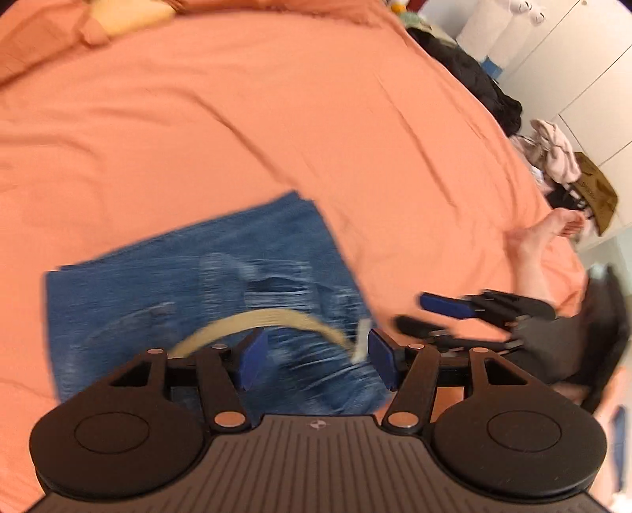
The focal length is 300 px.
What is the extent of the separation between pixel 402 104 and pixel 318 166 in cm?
28.9

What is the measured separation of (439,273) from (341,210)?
15.7 cm

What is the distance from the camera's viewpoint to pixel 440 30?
3.509 ft

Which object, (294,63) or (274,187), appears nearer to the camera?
(274,187)

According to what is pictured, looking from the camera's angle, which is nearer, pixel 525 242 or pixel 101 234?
pixel 101 234

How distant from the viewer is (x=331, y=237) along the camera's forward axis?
32.5 centimetres

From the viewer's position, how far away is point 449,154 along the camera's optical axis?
0.49 m

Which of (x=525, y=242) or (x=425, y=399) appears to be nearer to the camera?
(x=425, y=399)

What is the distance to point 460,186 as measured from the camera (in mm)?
462

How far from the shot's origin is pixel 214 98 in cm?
38.5

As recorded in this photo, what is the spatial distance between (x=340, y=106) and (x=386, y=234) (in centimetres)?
25.4

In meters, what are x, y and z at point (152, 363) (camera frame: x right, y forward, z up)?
(-0.055, 0.083, -0.033)

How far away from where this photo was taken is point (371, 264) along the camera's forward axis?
0.35m

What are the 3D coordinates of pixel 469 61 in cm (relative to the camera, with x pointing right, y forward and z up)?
(60.5, 83.5, 81.9)

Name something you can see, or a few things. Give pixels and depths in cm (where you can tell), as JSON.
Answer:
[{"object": "orange bed sheet", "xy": [276, 118], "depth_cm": 40.0}, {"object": "tan drawstring", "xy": [268, 320]}, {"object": "blue denim pants", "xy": [197, 276]}]

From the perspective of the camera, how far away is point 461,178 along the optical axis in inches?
18.62

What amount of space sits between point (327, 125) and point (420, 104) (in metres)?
0.27

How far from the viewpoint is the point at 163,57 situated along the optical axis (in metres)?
0.40
